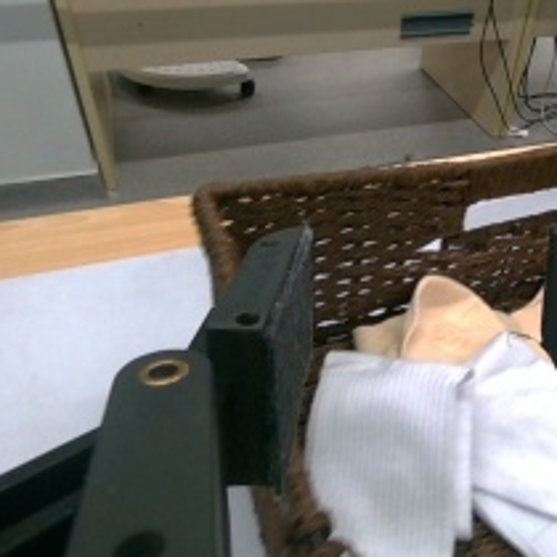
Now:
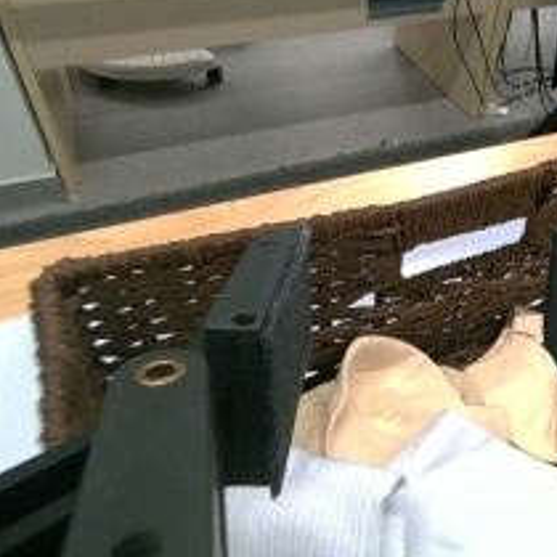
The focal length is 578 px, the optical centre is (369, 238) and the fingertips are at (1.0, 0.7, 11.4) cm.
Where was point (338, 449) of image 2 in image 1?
[412, 357]
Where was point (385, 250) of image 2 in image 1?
[454, 201]
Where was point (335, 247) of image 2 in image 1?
[415, 195]
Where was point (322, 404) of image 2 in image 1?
[393, 330]
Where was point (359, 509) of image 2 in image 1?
[438, 390]
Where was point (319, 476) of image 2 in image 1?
[402, 369]
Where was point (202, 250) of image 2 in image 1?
[317, 183]
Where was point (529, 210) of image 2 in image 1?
out of view
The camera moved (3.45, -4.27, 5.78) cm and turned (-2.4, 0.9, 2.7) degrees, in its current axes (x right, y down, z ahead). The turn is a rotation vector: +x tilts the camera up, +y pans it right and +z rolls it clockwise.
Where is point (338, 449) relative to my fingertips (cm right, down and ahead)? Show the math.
Match in image 1: (412, 357)
Lens distortion: small
Without the rotation = (412, 357) rotated by (2.4, -0.9, -2.7) degrees = (408, 330)
Parallax in y = 330 - 449 = -119 px
Pixels from centre = 330 - 238 = 92 px
Depth = (focal length · move down - pixels from centre · move ahead) / parallax = (578 · (-4.27) - 92 · 5.78) / (-119) = (-2468.06 - 531.76) / (-119) = -2999.82 / (-119) = 25.2 cm
Right of the camera = (x - centre x) · depth / focal length = (338 - 369) · 25.2 / 578 = -1.4 cm
Down from the camera = (y - centre y) · depth / focal length = (449 - 238) · 25.2 / 578 = 9.2 cm
From the fingertips = (right, down, depth) - fingertips = (-1.4, 9.2, 25.2) - (1.0, 0.7, 11.4) = (-2.4, 8.5, 13.8) cm
Between the fingers? no
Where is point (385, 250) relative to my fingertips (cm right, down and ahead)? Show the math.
Match in image 1: (454, 201)
Lens distortion: small
Without the rotation = (454, 201) rotated by (2.4, -0.9, -2.7) degrees = (443, 173)
Parallax in y = 173 - 250 = -77 px
Pixels from centre = 173 - 238 = -65 px
Depth = (focal length · move down - pixels from centre · move ahead) / parallax = (578 · (-4.27) - (-65) · 5.78) / (-77) = (-2468.06 - (-375.7)) / (-77) = -2092.36 / (-77) = 27.2 cm
Right of the camera = (x - centre x) · depth / focal length = (385 - 369) · 27.2 / 578 = 0.8 cm
Down from the camera = (y - centre y) · depth / focal length = (250 - 238) · 27.2 / 578 = 0.6 cm
From the fingertips = (right, down, depth) - fingertips = (0.8, 0.6, 27.2) - (1.0, 0.7, 11.4) = (-0.2, -0.1, 15.8) cm
Between the fingers? no
